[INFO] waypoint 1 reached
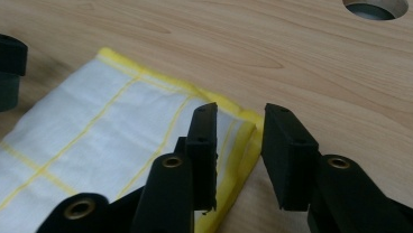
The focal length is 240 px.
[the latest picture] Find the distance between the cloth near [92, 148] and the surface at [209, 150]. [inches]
4 inches
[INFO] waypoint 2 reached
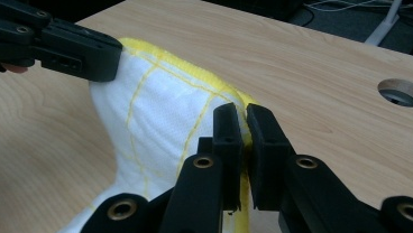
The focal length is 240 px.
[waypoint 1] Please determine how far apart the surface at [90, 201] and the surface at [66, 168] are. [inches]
3 inches
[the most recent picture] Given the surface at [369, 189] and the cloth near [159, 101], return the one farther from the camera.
The surface at [369, 189]
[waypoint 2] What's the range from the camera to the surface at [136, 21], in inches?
19 inches
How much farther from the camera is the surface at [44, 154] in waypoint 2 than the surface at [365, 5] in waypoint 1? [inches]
2 inches
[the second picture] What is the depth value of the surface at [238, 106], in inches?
4 inches
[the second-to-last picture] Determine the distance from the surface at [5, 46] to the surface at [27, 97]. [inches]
2 inches
